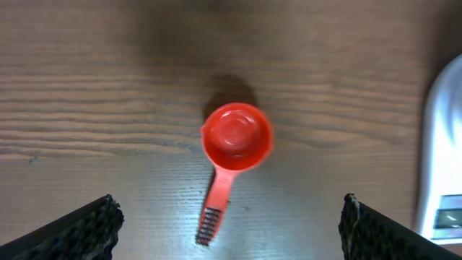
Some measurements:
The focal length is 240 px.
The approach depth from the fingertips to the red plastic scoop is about 5.4 in.
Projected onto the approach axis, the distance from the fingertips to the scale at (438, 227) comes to 4.5 in.
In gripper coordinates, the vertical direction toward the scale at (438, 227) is down.
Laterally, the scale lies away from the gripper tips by 9.0 in right.
